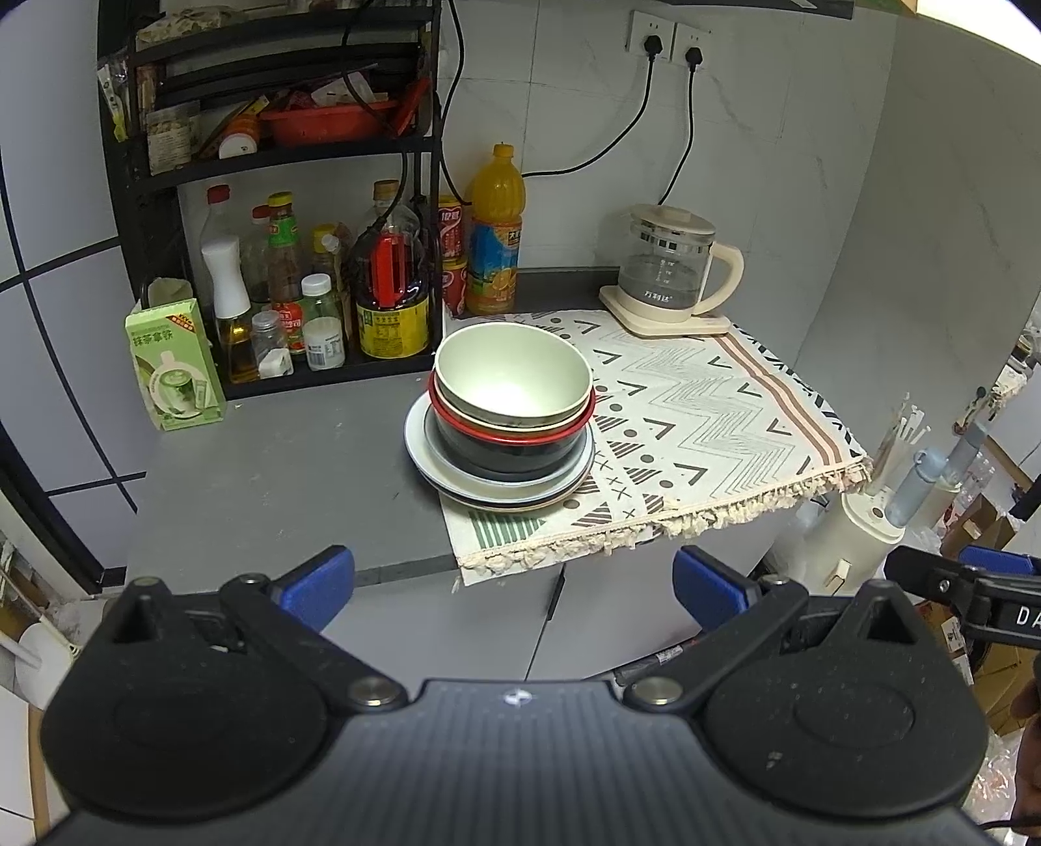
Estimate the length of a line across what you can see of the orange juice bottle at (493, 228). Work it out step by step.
Actual size ≈ 7.9 cm
Endpoints: (470, 228), (522, 230)
Size in the image = √((522 − 470)² + (230 − 228)²) = 52 px
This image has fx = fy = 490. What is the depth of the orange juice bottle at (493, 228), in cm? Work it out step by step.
Distance = focal length × actual size / size in the image = 490 × 7.9 / 52 = 74.4 cm
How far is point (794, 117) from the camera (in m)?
0.758
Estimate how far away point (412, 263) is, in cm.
58.8
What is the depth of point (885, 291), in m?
0.971
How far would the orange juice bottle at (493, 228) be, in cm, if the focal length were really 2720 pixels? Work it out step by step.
Distance = focal length × actual size / size in the image = 2720 × 7.9 / 52 = 413.2 cm
